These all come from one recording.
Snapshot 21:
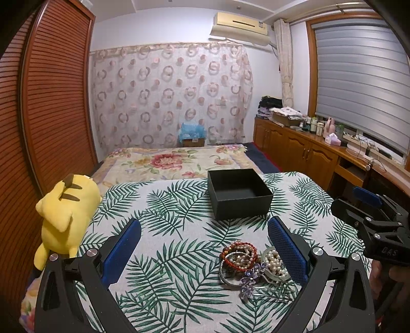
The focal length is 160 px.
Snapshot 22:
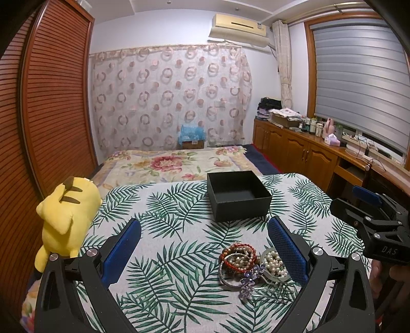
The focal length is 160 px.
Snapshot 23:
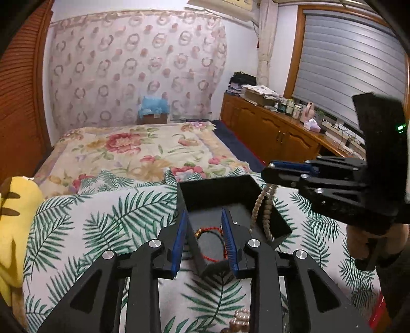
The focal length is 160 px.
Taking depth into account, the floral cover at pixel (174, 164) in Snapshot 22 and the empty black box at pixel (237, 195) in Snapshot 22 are 0.92 m apart.
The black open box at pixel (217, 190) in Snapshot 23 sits 0.26 m from the camera.
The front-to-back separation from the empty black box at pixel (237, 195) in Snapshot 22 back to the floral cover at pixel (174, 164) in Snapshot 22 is 0.85 m.
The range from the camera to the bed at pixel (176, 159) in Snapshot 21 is 1.29 m.
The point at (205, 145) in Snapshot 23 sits 1.07 m from the camera.
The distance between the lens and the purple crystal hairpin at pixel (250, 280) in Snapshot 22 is 0.19 m.
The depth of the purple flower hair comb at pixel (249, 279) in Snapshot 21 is 0.19 m.
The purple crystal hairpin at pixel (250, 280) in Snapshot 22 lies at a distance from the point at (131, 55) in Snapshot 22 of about 2.42 m.
